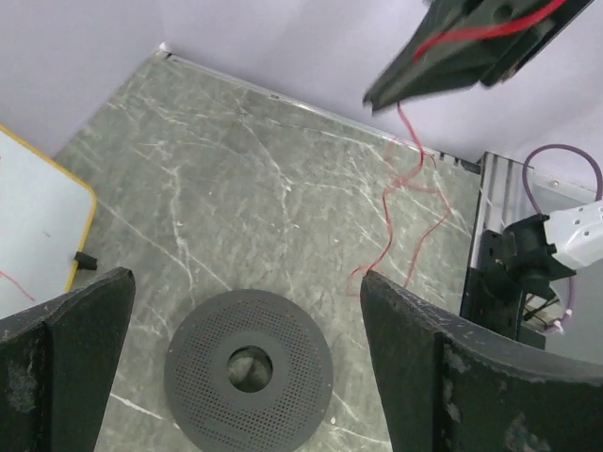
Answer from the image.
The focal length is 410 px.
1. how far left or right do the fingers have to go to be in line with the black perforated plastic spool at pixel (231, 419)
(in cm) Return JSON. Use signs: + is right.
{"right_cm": -2.8}
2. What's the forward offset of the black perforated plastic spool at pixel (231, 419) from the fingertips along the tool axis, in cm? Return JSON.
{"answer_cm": 3.8}
